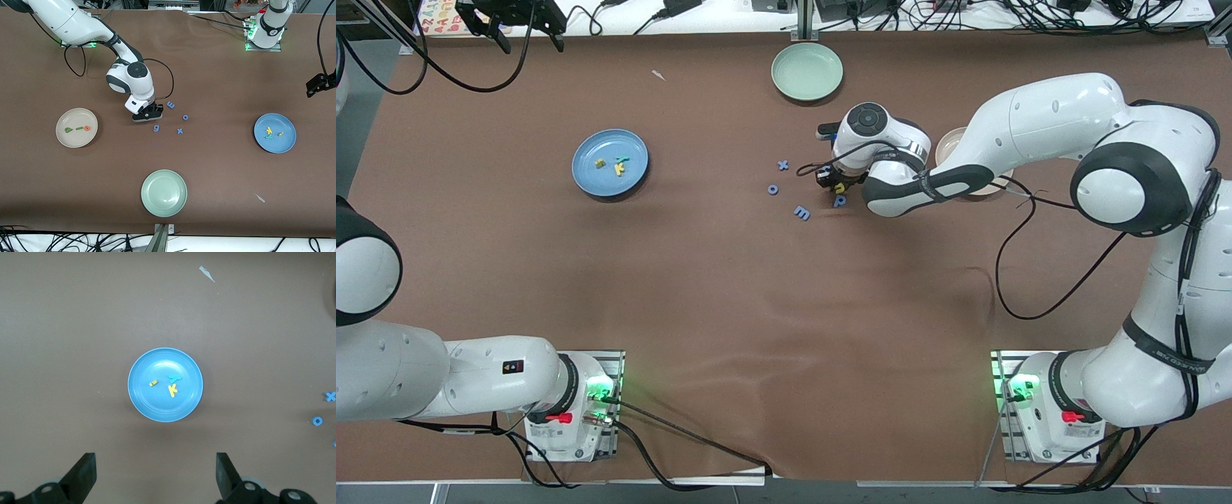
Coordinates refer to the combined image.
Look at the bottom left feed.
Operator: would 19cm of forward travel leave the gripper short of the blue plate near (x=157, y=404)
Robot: Yes.
